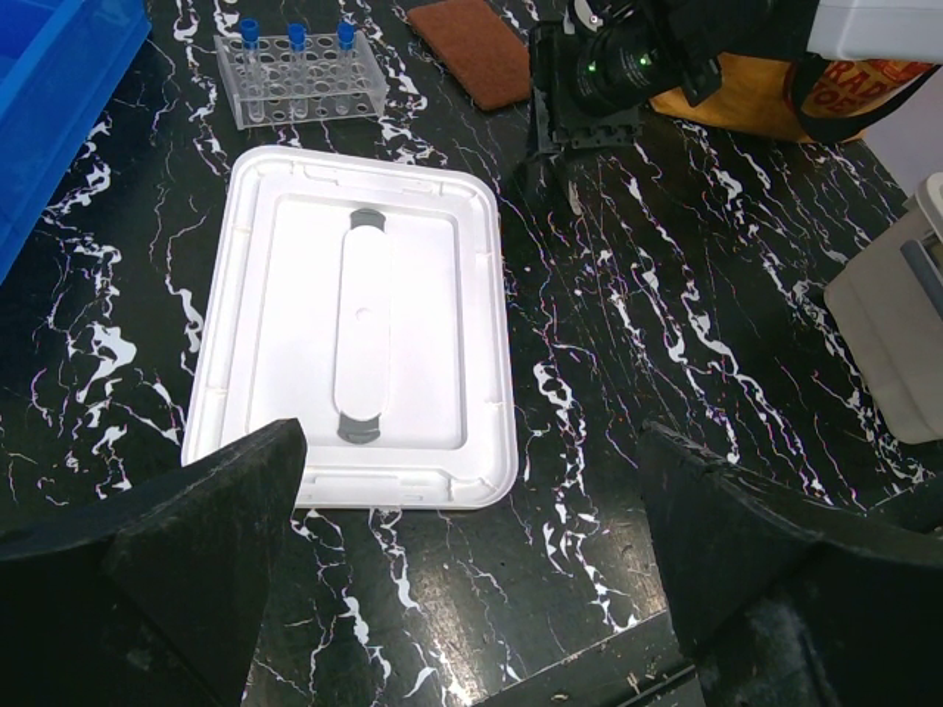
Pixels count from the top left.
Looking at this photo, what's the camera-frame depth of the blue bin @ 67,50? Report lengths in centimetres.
40.6 cm.
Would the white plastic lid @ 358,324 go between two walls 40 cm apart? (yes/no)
Yes.
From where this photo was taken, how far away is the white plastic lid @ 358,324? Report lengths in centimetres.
43.5 cm.
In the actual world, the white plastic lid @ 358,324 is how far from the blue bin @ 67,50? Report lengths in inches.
11.1 in.
